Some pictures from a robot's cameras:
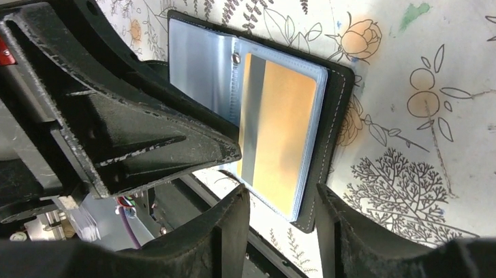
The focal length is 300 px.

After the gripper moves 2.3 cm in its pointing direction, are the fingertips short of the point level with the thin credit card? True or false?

true

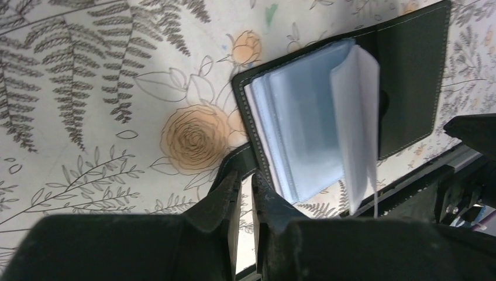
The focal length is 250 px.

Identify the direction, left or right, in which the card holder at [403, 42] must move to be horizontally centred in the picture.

left

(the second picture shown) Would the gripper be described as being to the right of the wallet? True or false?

false

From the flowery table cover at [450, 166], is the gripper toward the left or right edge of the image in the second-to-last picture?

left

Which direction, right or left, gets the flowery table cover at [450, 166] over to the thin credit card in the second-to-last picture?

left

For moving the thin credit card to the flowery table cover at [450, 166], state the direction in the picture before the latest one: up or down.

down

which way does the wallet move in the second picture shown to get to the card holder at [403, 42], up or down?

up

